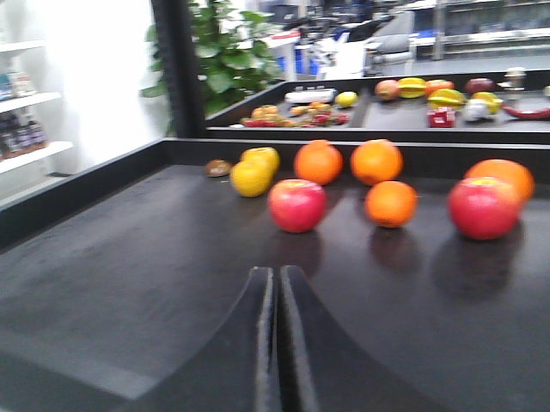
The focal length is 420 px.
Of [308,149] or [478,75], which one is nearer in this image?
[308,149]

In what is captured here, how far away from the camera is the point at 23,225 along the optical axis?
2.671 ft

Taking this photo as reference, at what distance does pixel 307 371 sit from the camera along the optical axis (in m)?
0.069

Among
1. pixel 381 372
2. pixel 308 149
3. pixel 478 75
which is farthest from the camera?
pixel 478 75

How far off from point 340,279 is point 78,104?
2.495m

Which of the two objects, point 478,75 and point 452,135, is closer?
point 452,135

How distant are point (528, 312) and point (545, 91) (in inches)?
46.32

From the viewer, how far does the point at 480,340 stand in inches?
18.01

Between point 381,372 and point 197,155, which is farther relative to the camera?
point 197,155

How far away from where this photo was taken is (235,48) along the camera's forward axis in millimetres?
2478

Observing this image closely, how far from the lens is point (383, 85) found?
1526 millimetres

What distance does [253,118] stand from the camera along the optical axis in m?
1.469

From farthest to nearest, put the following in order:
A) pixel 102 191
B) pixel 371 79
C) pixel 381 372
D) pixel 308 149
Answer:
1. pixel 371 79
2. pixel 102 191
3. pixel 308 149
4. pixel 381 372

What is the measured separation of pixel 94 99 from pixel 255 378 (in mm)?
2767

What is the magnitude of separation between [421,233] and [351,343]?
2.095 feet

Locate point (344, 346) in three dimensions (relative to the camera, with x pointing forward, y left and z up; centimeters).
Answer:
(7.9, -1.3, -2.8)

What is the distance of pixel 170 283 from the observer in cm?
62.1

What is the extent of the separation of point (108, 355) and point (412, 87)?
4.451ft

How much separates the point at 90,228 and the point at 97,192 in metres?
0.160

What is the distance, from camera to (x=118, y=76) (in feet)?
8.271

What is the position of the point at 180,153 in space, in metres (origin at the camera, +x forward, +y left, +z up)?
(1.137, 0.248, 0.108)

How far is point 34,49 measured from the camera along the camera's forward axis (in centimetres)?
260.1

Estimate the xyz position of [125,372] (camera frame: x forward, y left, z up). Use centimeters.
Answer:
(42.5, 14.7, -17.8)
